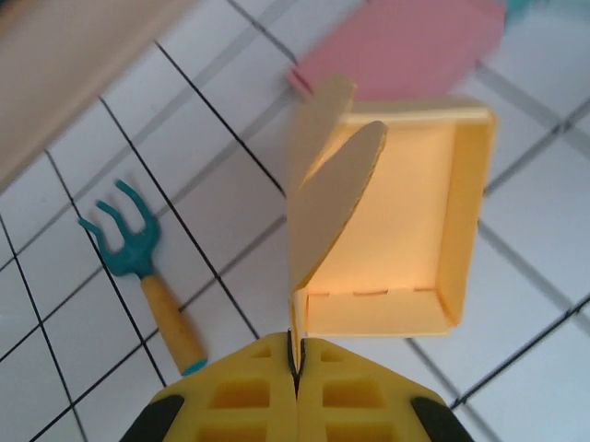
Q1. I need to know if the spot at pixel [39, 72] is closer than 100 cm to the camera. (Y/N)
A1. Y

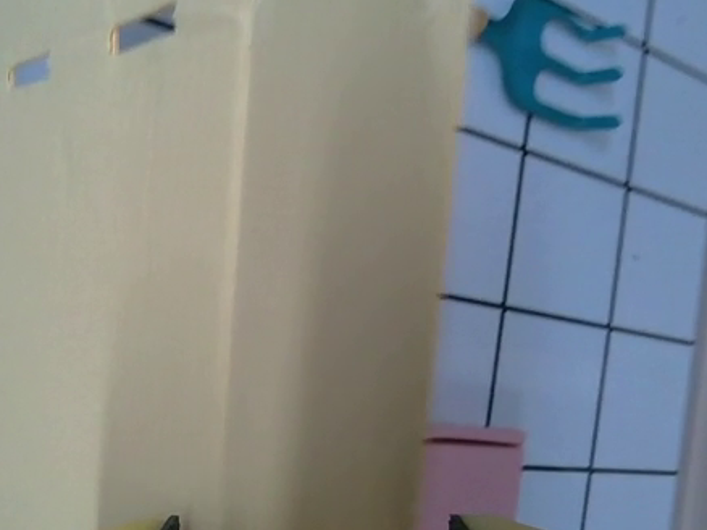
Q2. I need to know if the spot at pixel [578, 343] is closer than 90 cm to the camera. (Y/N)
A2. Y

